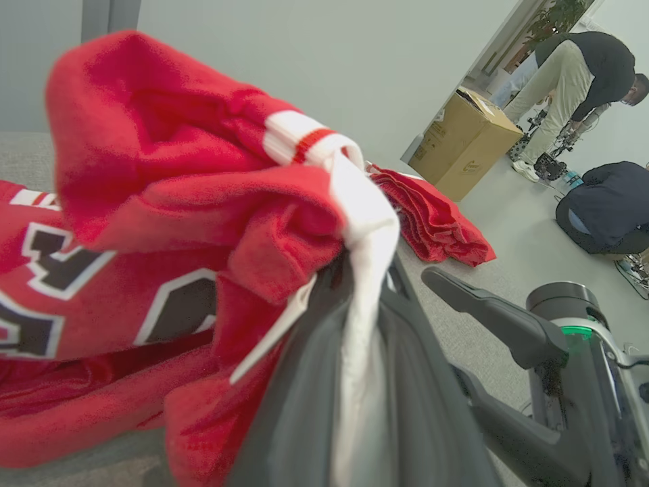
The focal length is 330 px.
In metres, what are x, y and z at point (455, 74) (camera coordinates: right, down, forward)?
(0.417, -0.542, 1.002)

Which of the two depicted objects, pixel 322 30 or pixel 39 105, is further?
pixel 322 30

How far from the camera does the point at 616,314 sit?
1.569 metres

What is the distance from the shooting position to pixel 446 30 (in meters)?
0.839

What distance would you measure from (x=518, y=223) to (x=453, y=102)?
1032 millimetres

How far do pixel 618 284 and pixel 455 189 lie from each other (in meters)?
1.521

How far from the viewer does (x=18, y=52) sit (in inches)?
16.48

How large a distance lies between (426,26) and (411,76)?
139mm

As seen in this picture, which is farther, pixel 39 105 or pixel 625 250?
pixel 625 250

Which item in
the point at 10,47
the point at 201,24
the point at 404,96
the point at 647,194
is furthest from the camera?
the point at 647,194

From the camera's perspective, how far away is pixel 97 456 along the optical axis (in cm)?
16.6

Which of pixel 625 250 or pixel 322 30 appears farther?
pixel 625 250

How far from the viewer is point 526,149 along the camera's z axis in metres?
2.290

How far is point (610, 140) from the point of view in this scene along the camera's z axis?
2418 millimetres

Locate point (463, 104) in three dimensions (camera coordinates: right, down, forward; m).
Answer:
(0.459, -0.462, 1.042)

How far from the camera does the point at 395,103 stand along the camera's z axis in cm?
96.9

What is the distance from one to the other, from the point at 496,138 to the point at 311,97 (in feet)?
2.323

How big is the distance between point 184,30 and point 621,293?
2477 millimetres

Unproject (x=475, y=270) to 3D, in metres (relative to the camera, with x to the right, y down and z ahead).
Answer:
(0.197, 0.036, 0.416)

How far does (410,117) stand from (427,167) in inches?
8.48

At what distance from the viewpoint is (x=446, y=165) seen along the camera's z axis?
1.133 meters

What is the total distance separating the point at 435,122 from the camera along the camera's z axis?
1.143m

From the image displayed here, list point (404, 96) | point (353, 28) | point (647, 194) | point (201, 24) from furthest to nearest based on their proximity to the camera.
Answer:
point (647, 194)
point (404, 96)
point (353, 28)
point (201, 24)
